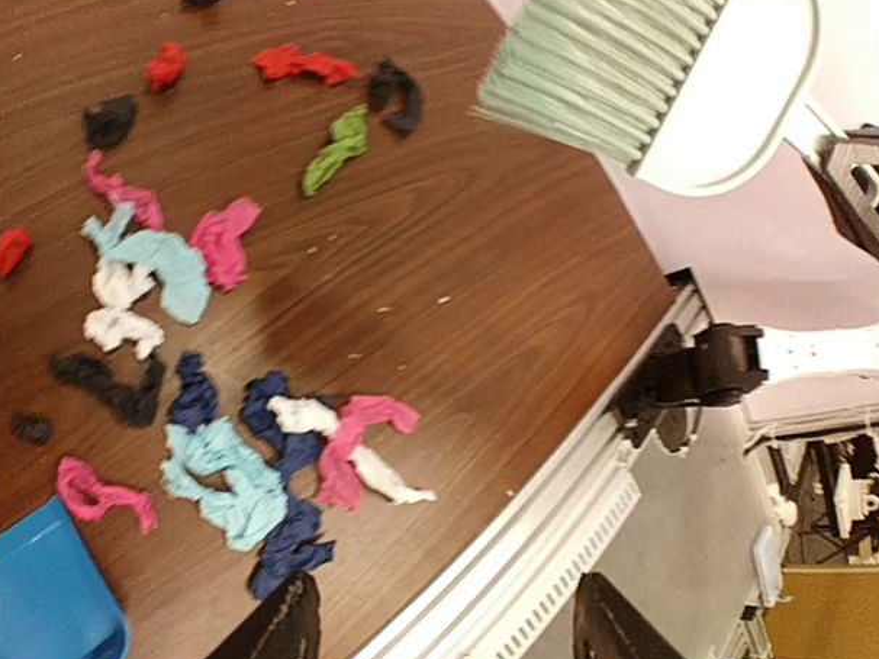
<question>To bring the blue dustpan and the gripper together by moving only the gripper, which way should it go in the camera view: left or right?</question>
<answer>left</answer>
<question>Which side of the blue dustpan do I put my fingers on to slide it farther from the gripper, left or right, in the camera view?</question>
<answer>right</answer>
